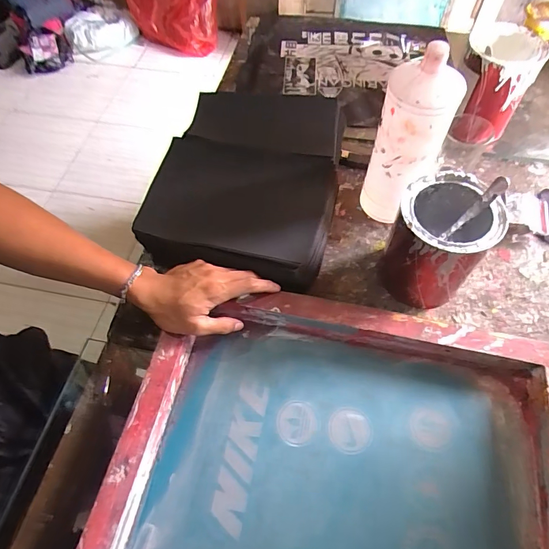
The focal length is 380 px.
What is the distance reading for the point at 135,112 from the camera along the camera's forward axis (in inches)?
64.94

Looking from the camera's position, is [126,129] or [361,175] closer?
[361,175]

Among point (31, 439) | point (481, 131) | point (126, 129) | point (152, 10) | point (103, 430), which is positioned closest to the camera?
point (31, 439)

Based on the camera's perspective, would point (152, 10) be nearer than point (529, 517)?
No

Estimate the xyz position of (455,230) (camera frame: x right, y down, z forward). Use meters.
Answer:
(0.218, -0.053, 0.457)

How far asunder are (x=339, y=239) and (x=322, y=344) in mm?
168

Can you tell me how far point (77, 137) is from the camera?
5.132 ft

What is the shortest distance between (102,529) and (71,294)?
0.97 meters

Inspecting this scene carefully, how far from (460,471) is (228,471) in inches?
9.73

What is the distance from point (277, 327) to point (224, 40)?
6.584 ft

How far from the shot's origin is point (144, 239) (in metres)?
0.50

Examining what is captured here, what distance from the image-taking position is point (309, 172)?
544 millimetres

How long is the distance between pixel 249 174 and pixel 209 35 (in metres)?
1.60

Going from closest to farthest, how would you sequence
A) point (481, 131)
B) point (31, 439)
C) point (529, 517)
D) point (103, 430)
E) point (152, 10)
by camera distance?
point (529, 517)
point (31, 439)
point (103, 430)
point (481, 131)
point (152, 10)

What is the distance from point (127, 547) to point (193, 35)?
6.396 feet

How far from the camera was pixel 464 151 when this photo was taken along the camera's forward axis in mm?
625

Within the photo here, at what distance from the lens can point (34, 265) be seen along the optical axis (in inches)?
16.57

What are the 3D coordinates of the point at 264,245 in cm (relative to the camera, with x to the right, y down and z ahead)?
(-1.3, -3.7, 47.7)

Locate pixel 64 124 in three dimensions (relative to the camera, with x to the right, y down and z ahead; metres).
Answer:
(-0.858, -0.614, 1.575)

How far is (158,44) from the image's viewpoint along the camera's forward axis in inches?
74.78

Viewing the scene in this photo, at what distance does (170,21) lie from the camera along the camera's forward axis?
1772 mm

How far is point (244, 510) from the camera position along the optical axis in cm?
39.4

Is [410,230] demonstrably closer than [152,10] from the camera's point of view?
Yes
